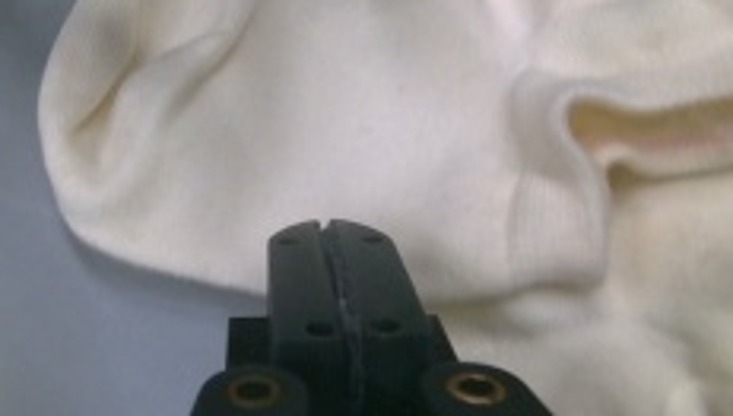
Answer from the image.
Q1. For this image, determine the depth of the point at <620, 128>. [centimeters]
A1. 9.5cm, roughly.

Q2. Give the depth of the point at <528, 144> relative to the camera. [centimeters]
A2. Somewhere near 9.9cm.

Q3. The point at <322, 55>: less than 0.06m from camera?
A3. No.

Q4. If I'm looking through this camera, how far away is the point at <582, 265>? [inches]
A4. The depth is 3.6in.

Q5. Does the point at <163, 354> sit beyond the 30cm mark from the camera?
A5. No.

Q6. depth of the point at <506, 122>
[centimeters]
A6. The camera is 10.2cm from the point at <506, 122>.

